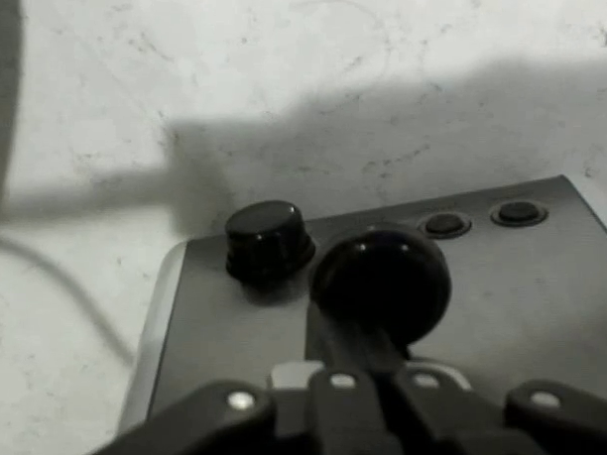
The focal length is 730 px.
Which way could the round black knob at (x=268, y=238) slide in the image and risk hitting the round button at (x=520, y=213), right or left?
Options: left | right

right

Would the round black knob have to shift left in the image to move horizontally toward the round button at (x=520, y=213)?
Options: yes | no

no

